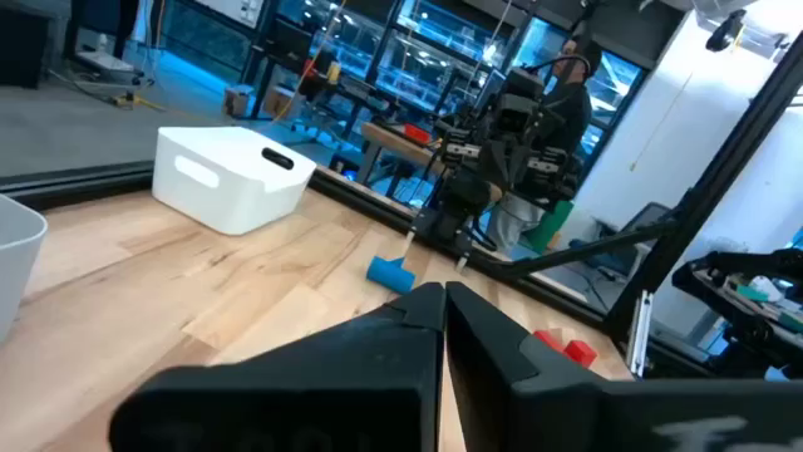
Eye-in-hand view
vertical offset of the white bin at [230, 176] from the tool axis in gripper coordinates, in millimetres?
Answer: 43 down
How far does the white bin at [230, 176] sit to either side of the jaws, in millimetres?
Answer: 207 to the left
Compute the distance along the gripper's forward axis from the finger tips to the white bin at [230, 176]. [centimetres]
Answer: 34.9
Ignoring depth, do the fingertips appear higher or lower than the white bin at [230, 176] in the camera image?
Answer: lower
